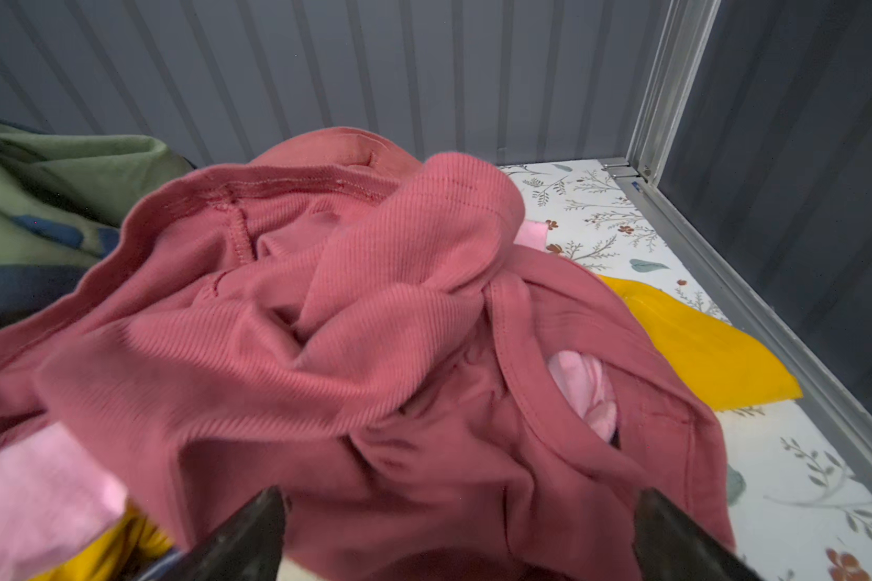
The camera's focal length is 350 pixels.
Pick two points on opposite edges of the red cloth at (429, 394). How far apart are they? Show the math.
True size: about 29.2 cm
Edge pixels: (107, 257), (728, 521)
Size in the image = sqrt((728 - 107)^2 + (521 - 257)^2) = 675 px
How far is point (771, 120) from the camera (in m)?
0.319
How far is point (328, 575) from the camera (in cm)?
11.6
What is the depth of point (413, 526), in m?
0.128
